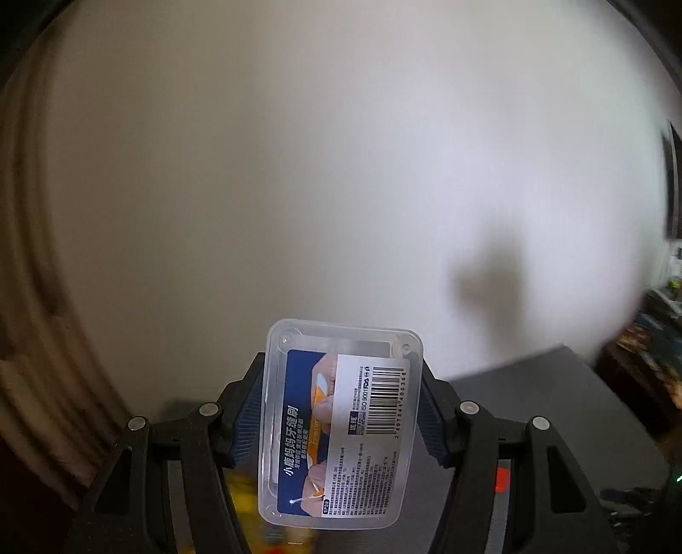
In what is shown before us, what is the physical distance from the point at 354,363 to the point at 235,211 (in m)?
0.466

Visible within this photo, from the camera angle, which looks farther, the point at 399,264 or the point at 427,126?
the point at 399,264

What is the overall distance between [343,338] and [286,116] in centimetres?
45.7

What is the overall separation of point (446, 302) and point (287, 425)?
0.515 m

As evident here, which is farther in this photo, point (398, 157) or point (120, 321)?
point (120, 321)

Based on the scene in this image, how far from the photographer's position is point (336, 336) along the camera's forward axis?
0.098m

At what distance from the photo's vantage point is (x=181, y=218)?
18.57 inches

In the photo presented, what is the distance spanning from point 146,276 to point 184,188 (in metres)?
0.252

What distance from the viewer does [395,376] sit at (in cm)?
9.3

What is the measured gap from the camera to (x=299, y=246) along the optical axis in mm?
498

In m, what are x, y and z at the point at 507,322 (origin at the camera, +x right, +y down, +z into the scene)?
(0.413, 0.086, 0.555)

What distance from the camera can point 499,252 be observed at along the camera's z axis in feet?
1.612

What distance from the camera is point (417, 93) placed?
37.0 centimetres

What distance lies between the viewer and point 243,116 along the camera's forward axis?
392mm

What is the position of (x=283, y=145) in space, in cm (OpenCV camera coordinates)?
(-10.6, -25.9, 42.0)

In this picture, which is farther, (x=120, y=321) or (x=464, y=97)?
(x=120, y=321)

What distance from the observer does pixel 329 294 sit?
535 mm

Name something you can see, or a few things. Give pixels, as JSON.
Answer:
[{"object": "clear plastic box", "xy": [341, 426]}]
